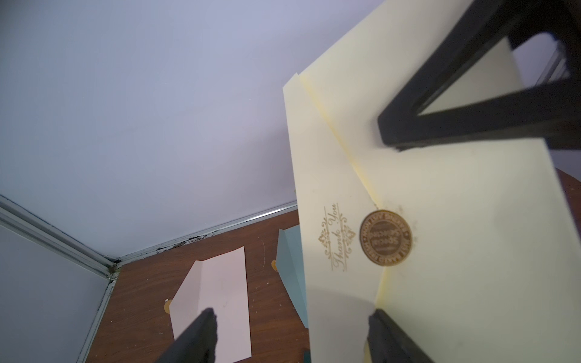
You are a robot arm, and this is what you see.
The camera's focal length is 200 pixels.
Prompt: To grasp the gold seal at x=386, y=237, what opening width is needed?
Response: 0.023 m

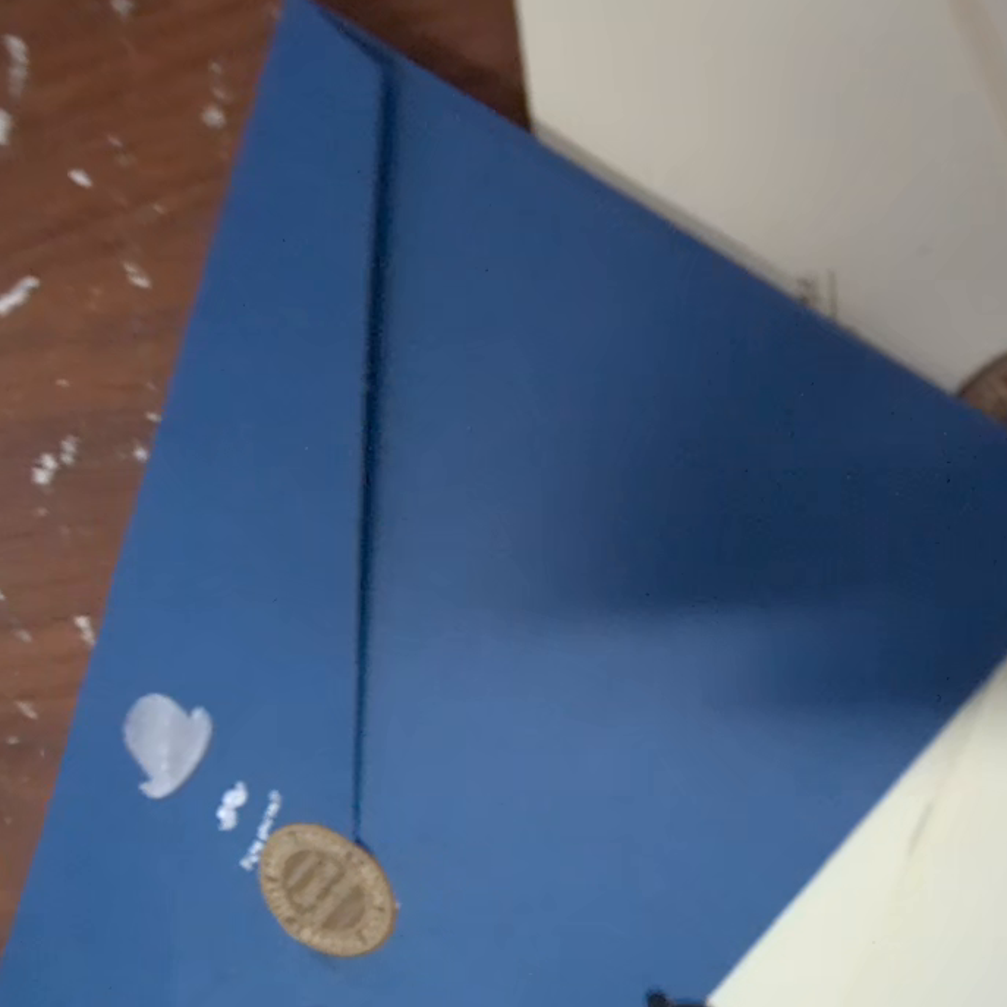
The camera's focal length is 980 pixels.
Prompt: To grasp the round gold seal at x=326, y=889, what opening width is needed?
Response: 0.025 m

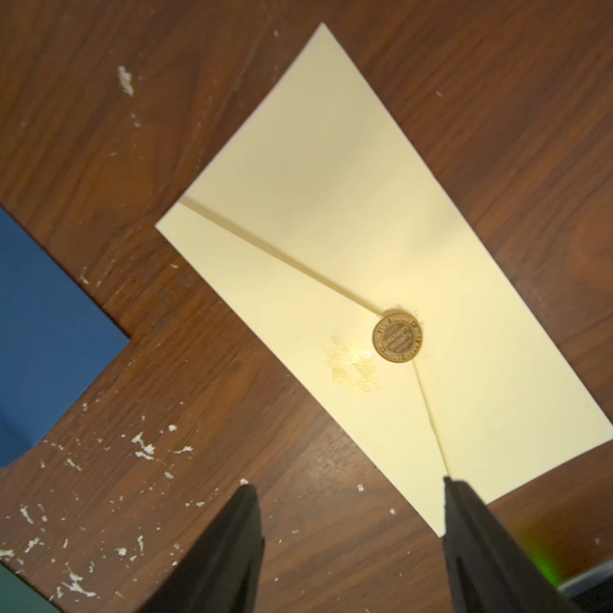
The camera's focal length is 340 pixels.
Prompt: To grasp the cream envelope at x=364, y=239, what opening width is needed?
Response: 0.112 m

